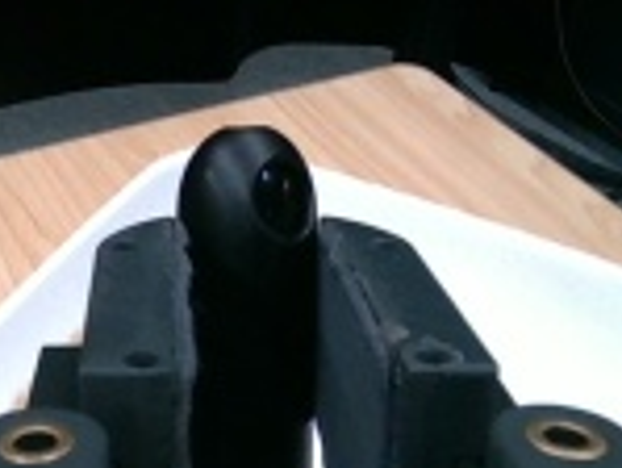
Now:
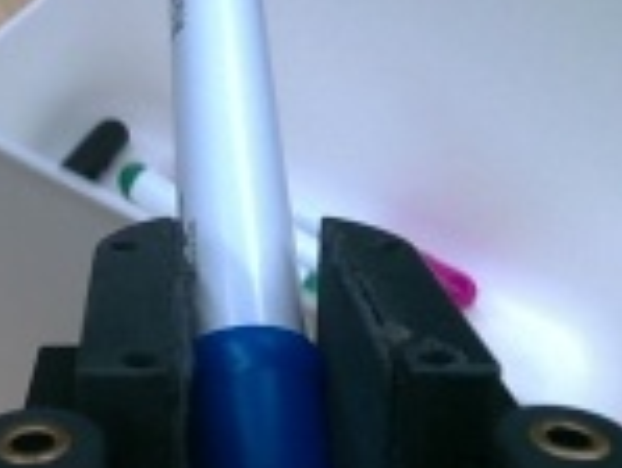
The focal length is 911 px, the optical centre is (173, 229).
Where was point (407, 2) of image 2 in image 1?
[467, 314]
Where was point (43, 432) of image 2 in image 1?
on the gripper
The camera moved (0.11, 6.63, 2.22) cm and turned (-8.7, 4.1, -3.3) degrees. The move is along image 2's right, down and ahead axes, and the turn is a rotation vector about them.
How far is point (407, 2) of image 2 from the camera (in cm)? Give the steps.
Match in image 1: (467, 314)
Lens distortion: small
Corrected for the turn = (467, 314) rotated by (8.7, -4.1, 3.3) degrees = (394, 190)
Parallax in y = 190 - 2 = 188 px
Pixels from centre = 190 - 229 = -39 px
Depth = (focal length * move down - pixels from centre * move ahead) / parallax = (911 * 6.63 - (-39) * 2.22) / 188 = (6039.93 - (-86.58)) / 188 = 6126.51 / 188 = 32.6 cm
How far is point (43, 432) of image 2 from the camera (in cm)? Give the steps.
Match in image 1: it moves with the camera, so can't triangulate
Depth: about 6.8 cm
